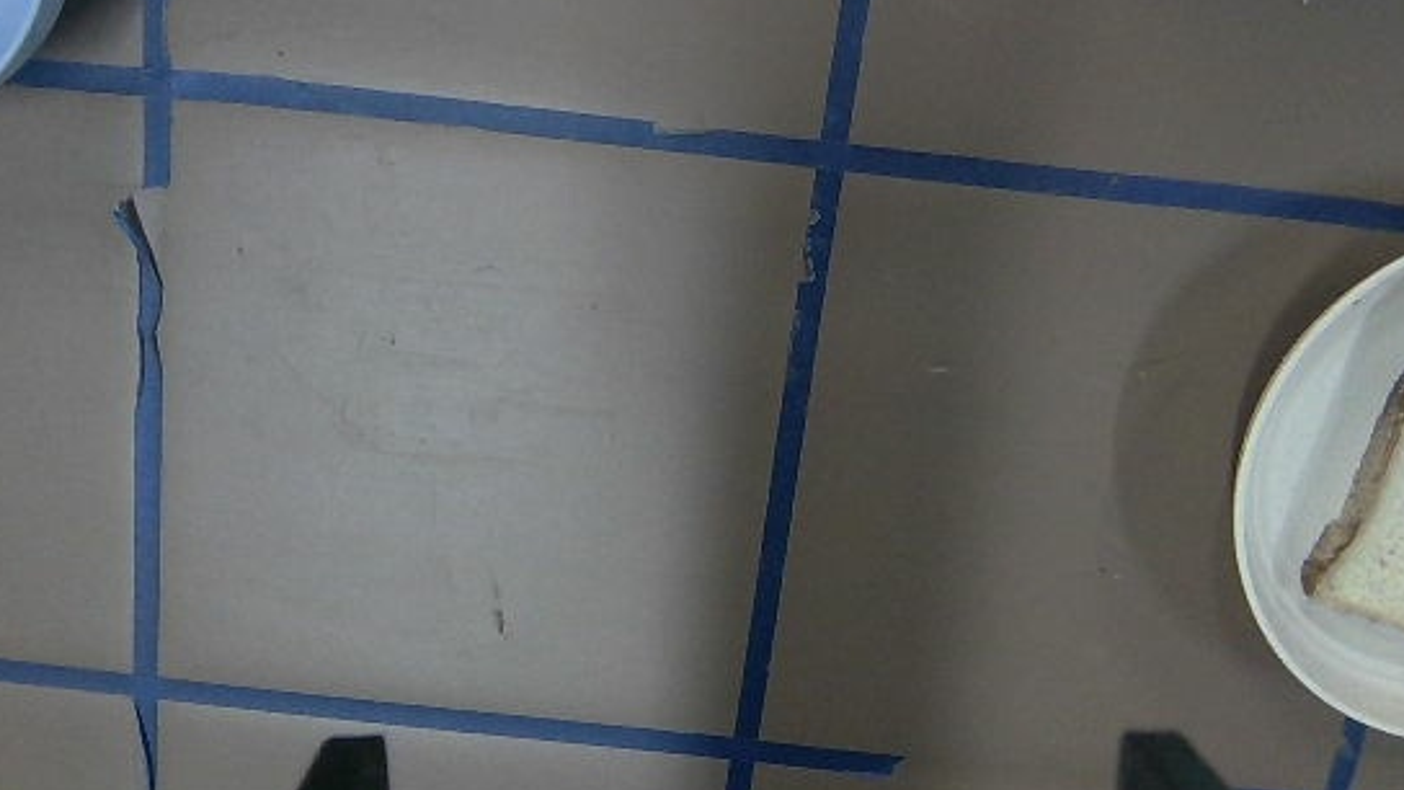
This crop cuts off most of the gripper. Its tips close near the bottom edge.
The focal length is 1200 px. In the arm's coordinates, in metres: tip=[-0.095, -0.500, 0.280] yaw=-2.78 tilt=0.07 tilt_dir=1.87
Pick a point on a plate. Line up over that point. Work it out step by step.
Plate: pixel (1397, 680)
Spot straight below the gripper: (691, 348)
Offset right in the image ≈ 0.269 m
Offset up in the image ≈ -0.133 m
Image right, in the arm's axes = (cos(yaw), sin(yaw)) = (cos(-2.78), sin(-2.78)) = (-0.935, -0.354)
Image up, in the arm's axes = (-sin(yaw), cos(yaw)) = (0.354, -0.935)
Move = offset right × image right + offset up × image up = 0.269 × (-0.935, -0.354) + (-0.133) × (0.354, -0.935) = (-0.299, 0.029) m
Target = tip + move = (-0.095, -0.500) + (-0.299, 0.029) = (-0.394, -0.471) m
Length of the move = √((-0.299)² + 0.029²) = 0.300 m
Lined up to begin with (within 0.02 m)? 0.300 ≥ 0.02, so no
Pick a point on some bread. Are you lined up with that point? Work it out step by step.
Bread: pixel (1392, 561)
Spot straight below the gripper: (691, 348)
Offset right in the image ≈ 0.257 m
Offset up in the image ≈ -0.081 m
Image right, in the arm's axes = (cos(yaw), sin(yaw)) = (cos(-2.78), sin(-2.78)) = (-0.935, -0.354)
Image up, in the arm's axes = (-sin(yaw), cos(yaw)) = (0.354, -0.935)
Move = offset right × image right + offset up × image up = 0.257 × (-0.935, -0.354) + (-0.081) × (0.354, -0.935) = (-0.269, -0.015) m
Target = tip + move = (-0.095, -0.500) + (-0.269, -0.015) = (-0.364, -0.515) m
Length of the move = √((-0.269)² + (-0.015)²) = 0.269 m
Lined up (within 0.02 m)? 0.269 ≥ 0.02, so no
